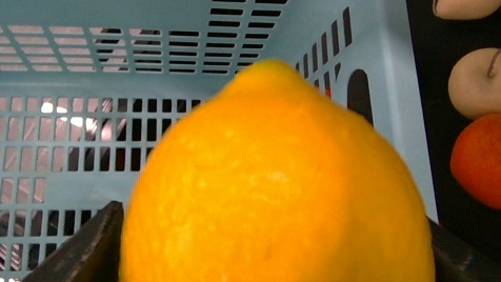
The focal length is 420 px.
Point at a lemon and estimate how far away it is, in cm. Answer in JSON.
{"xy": [279, 226], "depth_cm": 6.5}
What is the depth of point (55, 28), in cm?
31.0
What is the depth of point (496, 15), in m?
0.566
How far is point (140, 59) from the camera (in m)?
0.345
